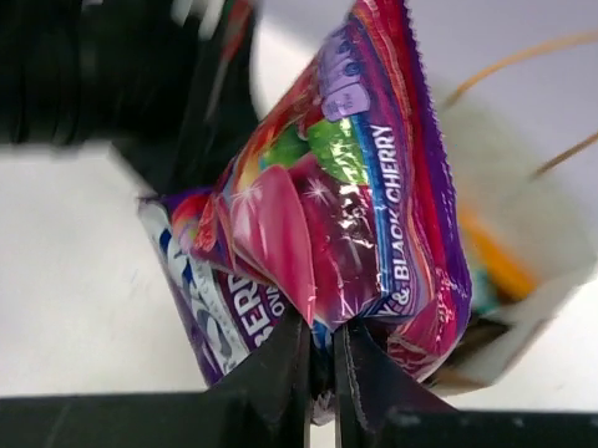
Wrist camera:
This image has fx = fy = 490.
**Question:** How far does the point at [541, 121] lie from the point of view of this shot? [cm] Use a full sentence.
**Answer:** The distance from the camera to the point at [541, 121] is 53.6 centimeters.

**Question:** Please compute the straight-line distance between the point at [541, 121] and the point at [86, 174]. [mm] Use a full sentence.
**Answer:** Taking depth into account, the point at [541, 121] and the point at [86, 174] are 505 millimeters apart.

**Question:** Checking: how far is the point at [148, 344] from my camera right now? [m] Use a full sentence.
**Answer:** Seen from the camera, the point at [148, 344] lies at a depth of 0.495 meters.

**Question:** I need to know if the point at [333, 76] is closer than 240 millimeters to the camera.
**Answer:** Yes.

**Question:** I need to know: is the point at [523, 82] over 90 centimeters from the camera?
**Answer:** No.

